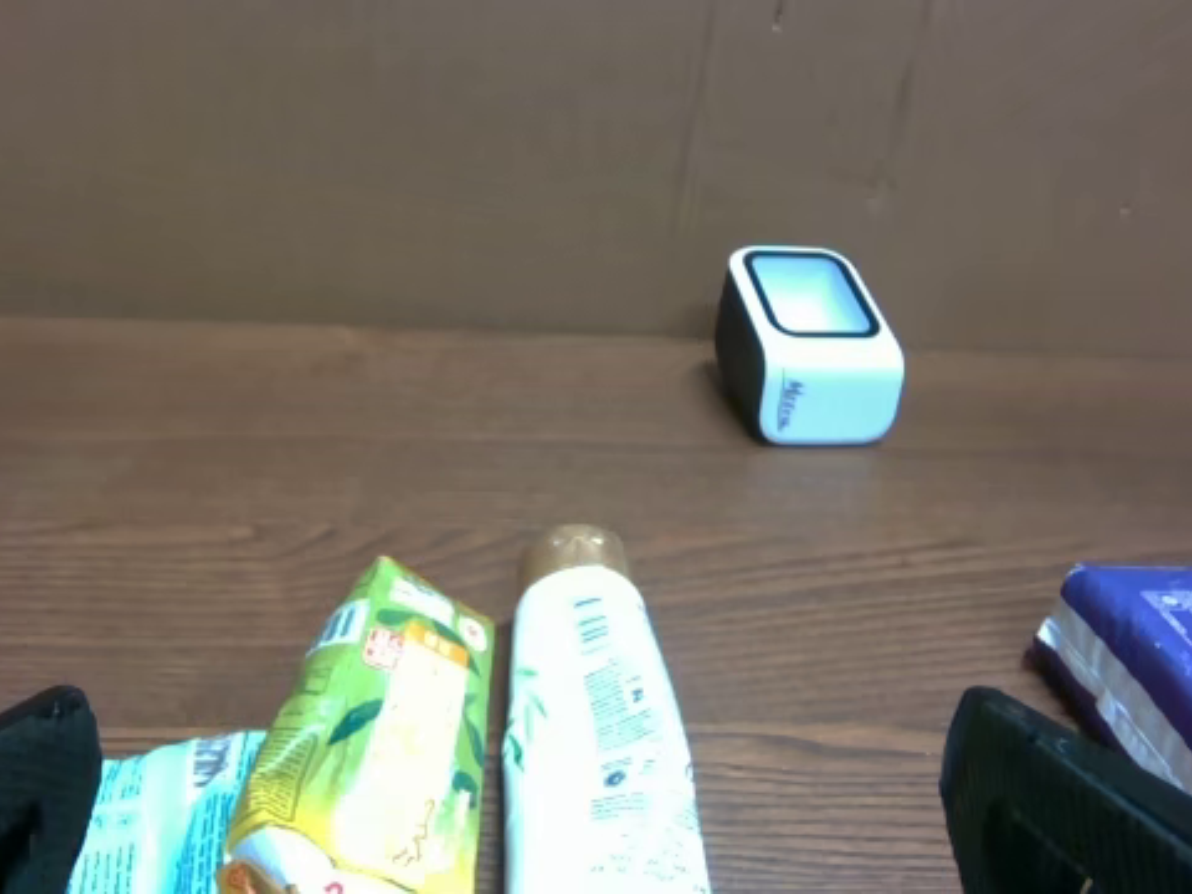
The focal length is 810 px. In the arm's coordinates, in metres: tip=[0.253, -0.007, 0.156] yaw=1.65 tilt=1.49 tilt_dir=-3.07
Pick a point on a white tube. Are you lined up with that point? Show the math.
White tube: at (599, 798)
Where the gripper would land, going straight down: below the picture
Gap right in the picture ≈ 0.038 m
Gap up in the picture ≈ 0.086 m
Picture right, in the arm's axes = (cos(yaw), sin(yaw)) = (cos(1.65), sin(1.65)) = (-0.079, 0.997)
Picture up, in the arm's axes = (-sin(yaw), cos(yaw)) = (-0.997, -0.079)
Move = gap right × picture right + gap up × picture up = 0.038 × (-0.079, 0.997) + 0.086 × (-0.997, -0.079) = (-0.089, 0.031) m
Goal = tip + move = (0.253, -0.007) + (-0.089, 0.031) = (0.164, 0.024) m
Distance to move = √((-0.089)² + 0.031²) = 0.094 m
Lined up (within 0.02 m)? 0.094 ≥ 0.02, so no
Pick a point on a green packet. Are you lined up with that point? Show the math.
Green packet: at (358, 818)
Where the gripper would land, going straight down: below the picture
Gap right in the picture ≈ -0.030 m
Gap up in the picture ≈ 0.075 m
Picture right, in the arm's axes = (cos(yaw), sin(yaw)) = (cos(1.65), sin(1.65)) = (-0.079, 0.997)
Picture up, in the arm's axes = (-sin(yaw), cos(yaw)) = (-0.997, -0.079)
Move = gap right × picture right + gap up × picture up = -0.030 × (-0.079, 0.997) + 0.075 × (-0.997, -0.079) = (-0.072, -0.036) m
Goal = tip + move = (0.253, -0.007) + (-0.072, -0.036) = (0.181, -0.043) m
Distance to move = √((-0.072)² + (-0.036)²) = 0.080 m
Lined up (within 0.02 m)? 0.080 ≥ 0.02, so no
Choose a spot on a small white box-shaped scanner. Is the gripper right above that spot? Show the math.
Small white box-shaped scanner: at (805, 343)
Where the gripper would land, going straight down: below the picture
Gap right in the picture ≈ 0.186 m
Gap up in the picture ≈ 0.381 m
Picture right, in the arm's axes = (cos(yaw), sin(yaw)) = (cos(1.65), sin(1.65)) = (-0.079, 0.997)
Picture up, in the arm's axes = (-sin(yaw), cos(yaw)) = (-0.997, -0.079)
Move = gap right × picture right + gap up × picture up = 0.186 × (-0.079, 0.997) + 0.381 × (-0.997, -0.079) = (-0.395, 0.155) m
Goal = tip + move = (0.253, -0.007) + (-0.395, 0.155) = (-0.142, 0.148) m
Distance to move = √((-0.395)² + 0.155²) = 0.424 m
Lined up (within 0.02 m)? 0.424 ≥ 0.02, so no
